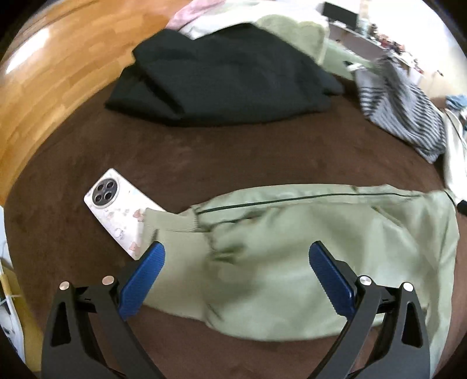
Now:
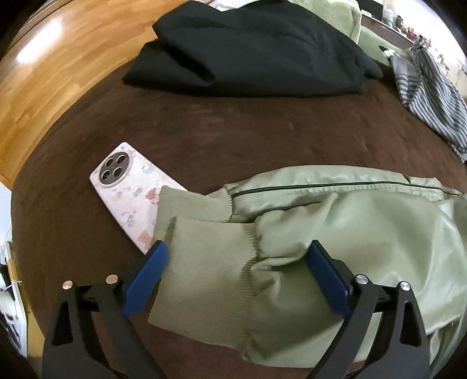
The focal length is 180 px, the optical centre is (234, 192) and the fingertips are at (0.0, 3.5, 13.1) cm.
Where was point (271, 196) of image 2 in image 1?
[225, 213]
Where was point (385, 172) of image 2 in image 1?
[331, 186]
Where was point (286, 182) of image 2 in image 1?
[238, 202]
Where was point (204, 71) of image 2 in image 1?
[176, 105]
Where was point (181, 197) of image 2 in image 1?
[160, 217]
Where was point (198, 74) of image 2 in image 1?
[171, 107]
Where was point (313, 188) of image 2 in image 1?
[261, 204]
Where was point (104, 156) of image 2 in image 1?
[94, 181]
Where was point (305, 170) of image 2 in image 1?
[254, 191]
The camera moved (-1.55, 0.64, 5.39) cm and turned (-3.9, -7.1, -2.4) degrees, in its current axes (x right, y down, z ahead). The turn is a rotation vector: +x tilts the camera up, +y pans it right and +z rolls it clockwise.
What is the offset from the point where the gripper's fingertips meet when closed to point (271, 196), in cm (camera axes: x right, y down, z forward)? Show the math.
Same point in image 1: (225, 213)
Lens distortion: small
Corrected for the turn = (225, 213) rotated by (3.9, 7.1, 2.4) degrees = (247, 201)
Parallax in x = 247 - 271 = -24 px
Pixels from centre = 247 - 234 = 13 px
Depth = (focal length * move right - pixels from centre * move ahead) / parallax = (180 * (-1.55) - 13 * 5.39) / (-24) = (-279 - 70.07) / (-24) = -349.07 / (-24) = 14.5 cm
Right of the camera = (x - centre x) * depth / focal length = (271 - 234) * 14.5 / 180 = 3.0 cm
Down from the camera = (y - centre y) * depth / focal length = (196 - 192) * 14.5 / 180 = 0.3 cm
From the fingertips = (right, down, depth) - fingertips = (3.0, 0.3, 14.5) - (0.0, 3.5, 13.1) = (3.0, -3.2, 1.4) cm
Would the fingertips close on that exact spot? no
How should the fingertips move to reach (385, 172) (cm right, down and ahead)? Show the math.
Same point in image 1: (331, 186)
Lens distortion: too large to triangulate
Depth by eye ~ 16.2 cm
Right of the camera ~ 18.7 cm
Down from the camera ~ -2.5 cm
From the fingertips = (right, down, depth) - fingertips = (18.7, -2.5, 16.2) - (0.0, 3.5, 13.1) = (18.7, -6.0, 3.1) cm
Would the fingertips close on that exact spot? no
